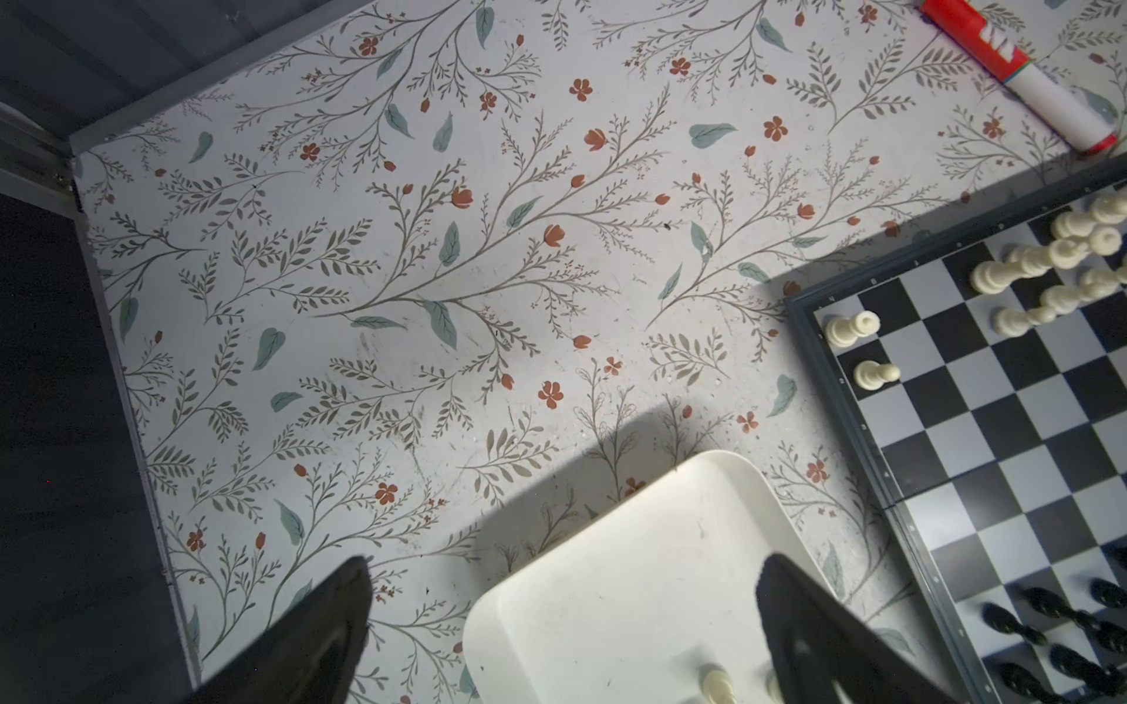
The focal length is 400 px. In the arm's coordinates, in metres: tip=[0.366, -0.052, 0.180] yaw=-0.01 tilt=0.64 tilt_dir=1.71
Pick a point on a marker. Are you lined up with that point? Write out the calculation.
Marker: pixel (1018, 68)
Spot straight below the gripper: (587, 481)
Error right in the image ≈ 0.287 m
Error up in the image ≈ 0.249 m
Image right, in the arm's axes = (cos(yaw), sin(yaw)) = (cos(-0.01), sin(-0.01)) = (1.000, -0.010)
Image up, in the arm's axes = (-sin(yaw), cos(yaw)) = (0.010, 1.000)
Move = error right × image right + error up × image up = 0.287 × (1.000, -0.010) + 0.249 × (0.010, 1.000) = (0.289, 0.246) m
Goal = tip + move = (0.366, -0.052) + (0.289, 0.246) = (0.655, 0.194) m
Distance to move = √(0.289² + 0.246²) = 0.380 m
Lined up (within 0.02 m)? 0.380 ≥ 0.02, so no
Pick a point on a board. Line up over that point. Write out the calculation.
Board: pixel (860, 427)
Spot straight below the gripper: (587, 481)
Error right in the image ≈ 0.160 m
Error up in the image ≈ 0.033 m
Image right, in the arm's axes = (cos(yaw), sin(yaw)) = (cos(-0.01), sin(-0.01)) = (1.000, -0.010)
Image up, in the arm's axes = (-sin(yaw), cos(yaw)) = (0.010, 1.000)
Move = error right × image right + error up × image up = 0.160 × (1.000, -0.010) + 0.033 × (0.010, 1.000) = (0.160, 0.031) m
Goal = tip + move = (0.366, -0.052) + (0.160, 0.031) = (0.526, -0.021) m
Distance to move = √(0.160² + 0.031²) = 0.163 m
Lined up to begin with (within 0.02 m)? 0.163 ≥ 0.02, so no
